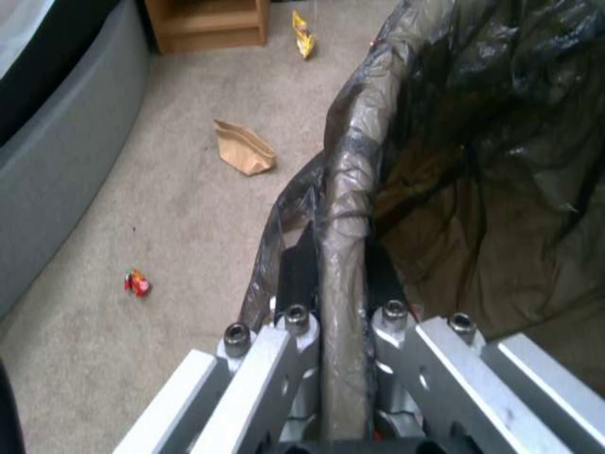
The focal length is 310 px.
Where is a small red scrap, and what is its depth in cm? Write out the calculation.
Position in the image: (135, 281)
Endpoints: (125, 276), (149, 289)
Span in the image = √((149 - 125)² + (289 - 276)²) = 27 px
Actual span ≈ 5.7 cm
Distance = focal length × actual span / span in the image = 310 × 5.7 / 27 = 65.4 cm
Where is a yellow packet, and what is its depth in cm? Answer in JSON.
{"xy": [305, 40], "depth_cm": 108.6}
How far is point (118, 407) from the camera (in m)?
0.539
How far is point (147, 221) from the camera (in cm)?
73.5
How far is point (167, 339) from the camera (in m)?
0.594
